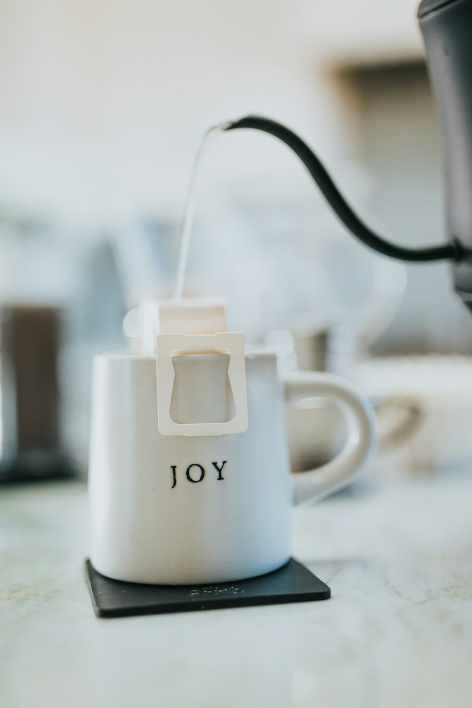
The white filter holder frame near column 169, row 375 measures 3.7 centimetres across.
The breadth of the white ceramic mug near column 204, row 473 is about 12.6 centimetres.
Measured from the camera, the black square coaster near column 202, row 594 is 42.9 centimetres away.
Straight-line distance, the white filter holder frame near column 169, row 375 to the white ceramic mug near column 204, row 473: 4.3 centimetres.
Side to side, the width of the mug handle near column 354, row 436 is about 4.3 centimetres.
